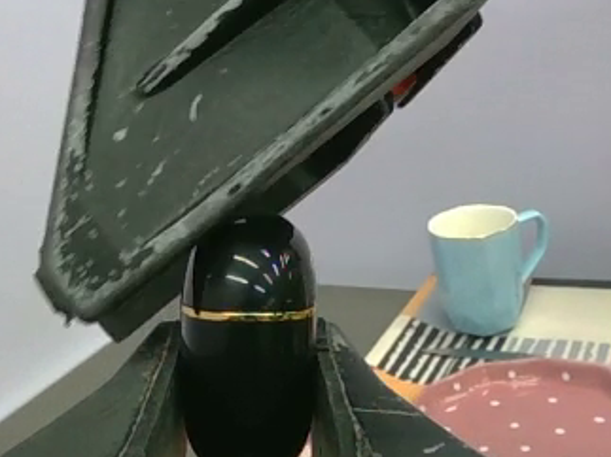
Would point x=541, y=340 be farther from the viewpoint than point x=297, y=19?
yep
Depth of point x=481, y=101 from the viewer? (Unit: cm)
roughly 79.3 cm
What's the straight distance from point x=297, y=19 over to point x=432, y=68? (Unit: cm)
roughly 5.4 cm
How far into the scene is point x=337, y=2, counting from the camera? (Unit: cm)
roughly 12.0 cm
Is point x=432, y=68 farther from the camera than point x=210, y=410, or is it the other way around?
point x=432, y=68
Along the viewing direction, how far away is point x=454, y=21? (Unit: cm)
roughly 10.9 cm
what is distance between point x=541, y=340 and point x=481, y=101
(Unit: cm)
roughly 25.8 cm
